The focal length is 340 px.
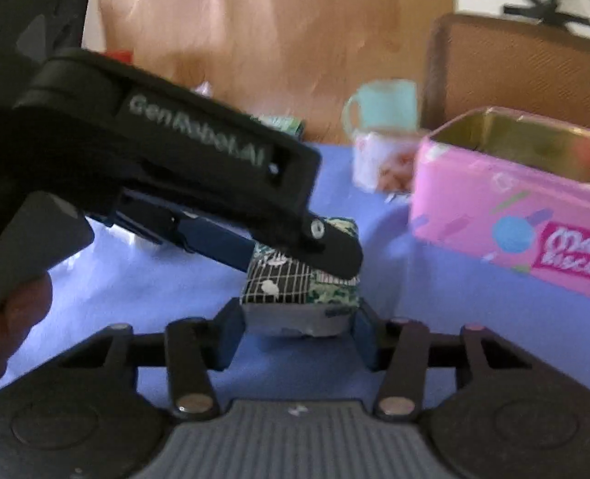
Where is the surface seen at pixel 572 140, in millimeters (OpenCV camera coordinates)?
(373, -125, 320)

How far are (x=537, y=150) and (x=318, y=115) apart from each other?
356 mm

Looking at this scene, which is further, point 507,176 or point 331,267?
point 507,176

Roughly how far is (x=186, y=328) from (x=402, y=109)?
0.40m

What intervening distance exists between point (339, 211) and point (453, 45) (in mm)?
333

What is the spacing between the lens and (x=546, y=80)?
338mm

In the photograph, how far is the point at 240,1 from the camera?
0.48 m

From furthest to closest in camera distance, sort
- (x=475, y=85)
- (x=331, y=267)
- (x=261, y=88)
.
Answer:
(x=261, y=88)
(x=475, y=85)
(x=331, y=267)

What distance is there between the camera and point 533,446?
37mm

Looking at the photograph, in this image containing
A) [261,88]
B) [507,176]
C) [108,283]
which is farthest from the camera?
[261,88]

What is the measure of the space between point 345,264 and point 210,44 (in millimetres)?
593

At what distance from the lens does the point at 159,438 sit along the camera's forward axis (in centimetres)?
4.6

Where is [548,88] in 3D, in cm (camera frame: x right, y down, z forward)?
(36.4, -21.0, 34.1)

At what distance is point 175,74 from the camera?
60.0 centimetres

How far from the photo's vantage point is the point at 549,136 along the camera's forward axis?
0.34 meters

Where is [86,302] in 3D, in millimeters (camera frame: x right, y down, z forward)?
(-131, 42, 181)

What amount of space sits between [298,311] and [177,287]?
10.7 cm

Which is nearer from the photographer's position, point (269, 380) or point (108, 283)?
point (269, 380)

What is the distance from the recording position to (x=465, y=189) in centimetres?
18.9

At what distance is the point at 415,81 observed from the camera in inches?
17.80

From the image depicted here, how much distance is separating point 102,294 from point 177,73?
56.8 centimetres

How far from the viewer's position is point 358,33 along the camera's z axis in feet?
1.46

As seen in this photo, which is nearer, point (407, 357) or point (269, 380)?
point (407, 357)
